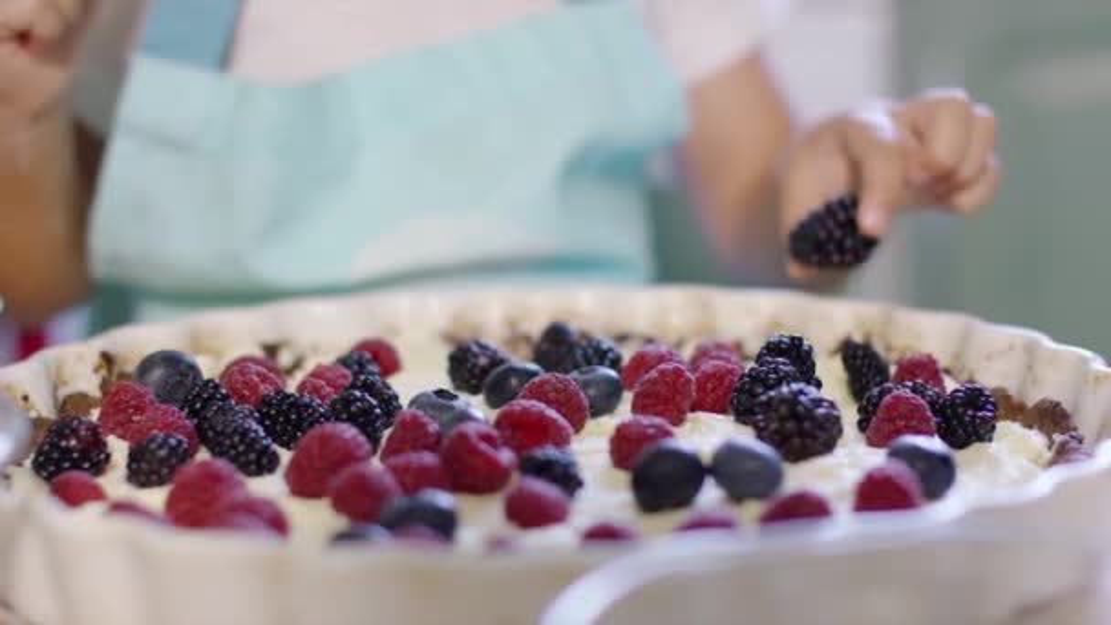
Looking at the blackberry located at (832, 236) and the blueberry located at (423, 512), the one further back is the blackberry.
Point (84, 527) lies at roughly 18 inches from the camera.
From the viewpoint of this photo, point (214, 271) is 29 inches away.
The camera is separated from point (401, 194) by 29 inches.
